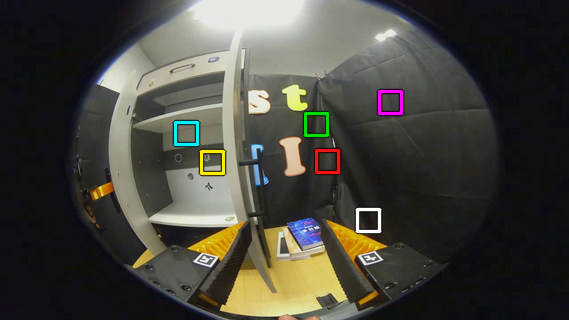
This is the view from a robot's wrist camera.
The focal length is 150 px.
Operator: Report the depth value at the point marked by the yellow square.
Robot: 26.6 inches
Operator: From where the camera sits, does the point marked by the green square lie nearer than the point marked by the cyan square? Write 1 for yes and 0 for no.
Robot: 0
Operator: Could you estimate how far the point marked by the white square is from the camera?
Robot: 28.9 inches
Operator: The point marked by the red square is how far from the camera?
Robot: 41.2 inches
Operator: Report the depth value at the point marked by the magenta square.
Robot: 19.8 inches
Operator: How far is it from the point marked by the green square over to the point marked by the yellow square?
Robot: 32.4 inches
